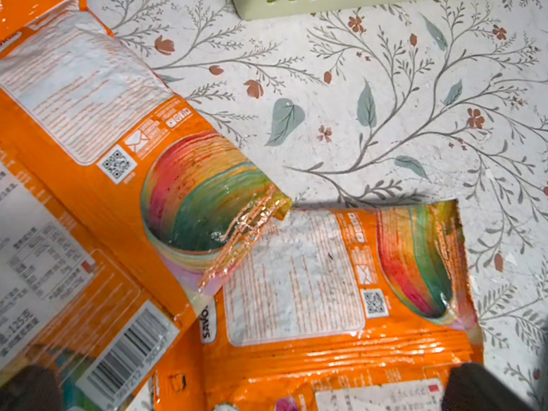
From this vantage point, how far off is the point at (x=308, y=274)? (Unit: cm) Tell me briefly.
The point at (x=308, y=274) sits 19.7 cm from the camera.
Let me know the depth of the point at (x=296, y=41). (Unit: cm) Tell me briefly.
Measured from the camera, the point at (x=296, y=41) is 25.3 cm away.
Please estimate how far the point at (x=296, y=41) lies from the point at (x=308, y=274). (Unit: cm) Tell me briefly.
The estimated distance from the point at (x=308, y=274) to the point at (x=296, y=41) is 13.9 cm.
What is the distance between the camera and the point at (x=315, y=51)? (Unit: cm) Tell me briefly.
The depth of the point at (x=315, y=51) is 25.6 cm.
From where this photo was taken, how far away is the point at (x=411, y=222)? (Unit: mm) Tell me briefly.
The distance from the camera to the point at (x=411, y=222) is 227 mm.
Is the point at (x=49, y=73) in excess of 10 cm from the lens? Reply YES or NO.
YES
